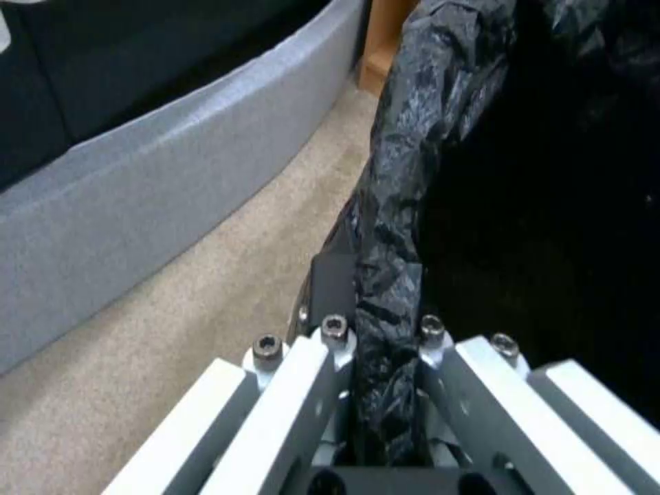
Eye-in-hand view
Q: how far is it the surface at (148, 421) to the surface at (79, 204)
A: 221 millimeters.
Q: nearer the camera? the surface at (188, 32) or the surface at (244, 317)
A: The surface at (188, 32).
Q: Distance from the surface at (132, 413) to the surface at (244, 317)?
A: 173 millimeters.
Q: the depth at the surface at (9, 185)?
A: 353 millimeters.
Q: Compute the depth of the surface at (148, 421) in camera coordinates.
A: 433 millimeters.
Q: distance from camera to the surface at (119, 194)?
A: 433 millimeters.
Q: depth from camera for the surface at (132, 413)
A: 434 millimeters.
Q: Depth to the surface at (79, 204), please.
A: 399 millimeters.
